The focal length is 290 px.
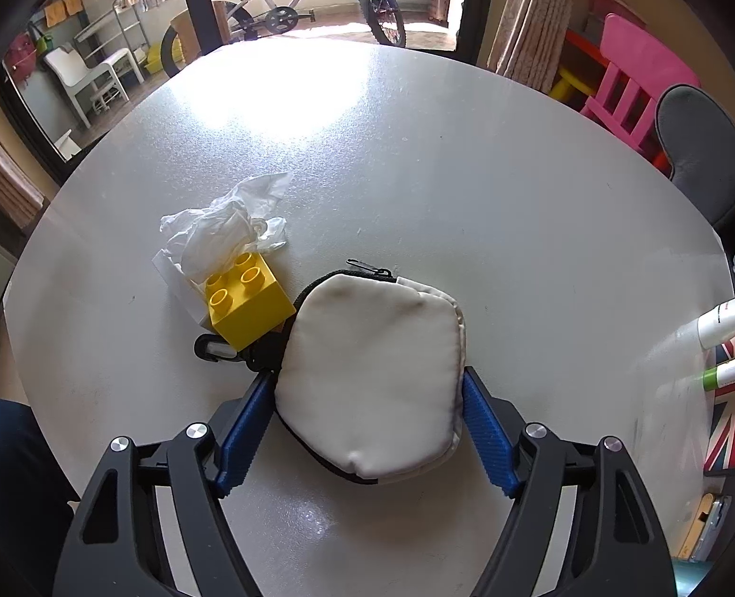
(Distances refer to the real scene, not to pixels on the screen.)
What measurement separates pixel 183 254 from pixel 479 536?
0.619 ft

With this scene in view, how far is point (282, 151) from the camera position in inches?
7.05

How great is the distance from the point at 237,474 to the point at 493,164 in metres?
0.218

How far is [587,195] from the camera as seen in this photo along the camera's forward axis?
0.549 feet

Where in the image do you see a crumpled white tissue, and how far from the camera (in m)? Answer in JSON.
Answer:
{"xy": [223, 229], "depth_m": 0.115}

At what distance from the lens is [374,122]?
7.49 inches

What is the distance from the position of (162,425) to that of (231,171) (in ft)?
0.548

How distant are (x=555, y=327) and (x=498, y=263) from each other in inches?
1.85

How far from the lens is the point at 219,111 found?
0.211 meters

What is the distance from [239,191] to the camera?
123 mm

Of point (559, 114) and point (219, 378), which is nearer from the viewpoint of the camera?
point (219, 378)

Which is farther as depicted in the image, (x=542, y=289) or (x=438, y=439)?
(x=542, y=289)

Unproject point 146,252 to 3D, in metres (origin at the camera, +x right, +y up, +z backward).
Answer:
(-0.146, 0.031, -0.151)

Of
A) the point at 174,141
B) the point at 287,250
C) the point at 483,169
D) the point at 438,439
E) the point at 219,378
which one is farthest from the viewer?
the point at 174,141

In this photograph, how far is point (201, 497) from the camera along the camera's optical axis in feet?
0.156

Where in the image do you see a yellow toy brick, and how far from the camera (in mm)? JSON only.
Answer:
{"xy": [244, 299], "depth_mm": 103}

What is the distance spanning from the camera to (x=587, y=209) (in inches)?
6.37

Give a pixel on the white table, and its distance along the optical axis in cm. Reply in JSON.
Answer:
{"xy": [459, 181], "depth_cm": 16.6}

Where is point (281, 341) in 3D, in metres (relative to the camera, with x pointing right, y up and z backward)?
(-0.036, -0.018, -0.117)

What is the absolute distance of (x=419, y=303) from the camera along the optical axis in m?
0.117

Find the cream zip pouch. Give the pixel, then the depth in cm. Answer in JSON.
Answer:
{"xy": [371, 375], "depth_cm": 10.7}
